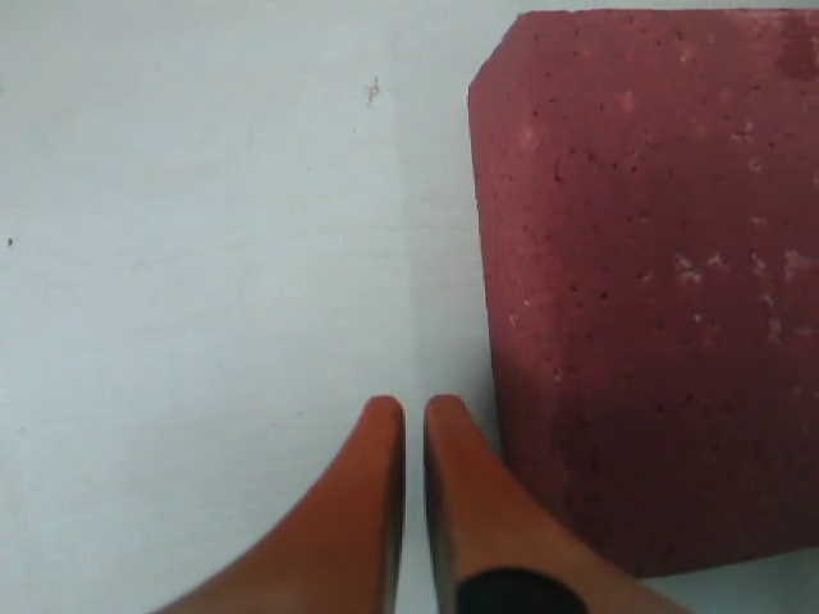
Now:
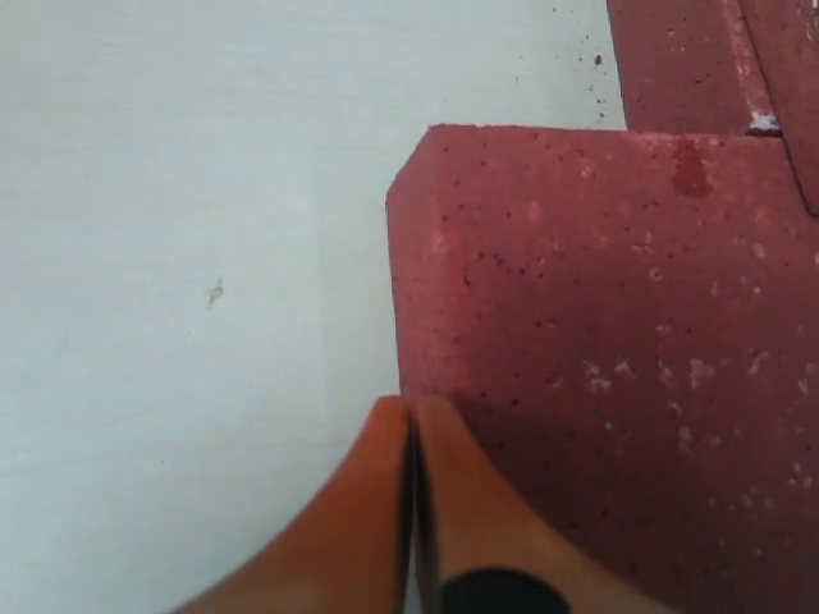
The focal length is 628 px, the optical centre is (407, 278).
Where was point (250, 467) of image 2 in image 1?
[417, 245]
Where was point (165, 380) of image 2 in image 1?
[339, 171]
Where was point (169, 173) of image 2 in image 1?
out of view
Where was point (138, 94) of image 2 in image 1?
out of view
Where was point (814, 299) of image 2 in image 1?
out of view
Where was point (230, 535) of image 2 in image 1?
[407, 300]
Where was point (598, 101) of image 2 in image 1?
out of view
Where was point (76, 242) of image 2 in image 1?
[249, 48]
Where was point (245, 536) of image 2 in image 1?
[419, 301]
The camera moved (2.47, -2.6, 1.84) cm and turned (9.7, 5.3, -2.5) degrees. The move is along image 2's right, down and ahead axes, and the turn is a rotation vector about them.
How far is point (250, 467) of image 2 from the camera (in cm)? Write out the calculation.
In image 1: (417, 245)
Lens distortion: small
Without the rotation = (417, 245) rotated by (-9.7, -5.3, 2.5) degrees = (358, 351)
Disparity in y = 351 - 467 = -116 px
Pixels from centre = 351 - 278 = 73 px
Depth = (focal length * move down - pixels from centre * move ahead) / disparity = (628 * (-2.6) - 73 * 1.84) / (-116) = (-1632.8 - 134.32) / (-116) = -1767.12 / (-116) = 15.2 cm
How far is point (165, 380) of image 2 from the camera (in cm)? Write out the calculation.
In image 1: (339, 171)
Lens distortion: small
Without the rotation = (339, 171) rotated by (-9.7, -5.3, 2.5) degrees = (283, 274)
Disparity in x = 283 - 165 = 118 px
Pixels from centre = 283 - 407 = -124 px
Depth = (focal length * move right - pixels from centre * move ahead) / disparity = (628 * 2.47 - (-124) * 1.84) / 118 = (1551.16 - (-228.16)) / 118 = 1779.32 / 118 = 15.1 cm
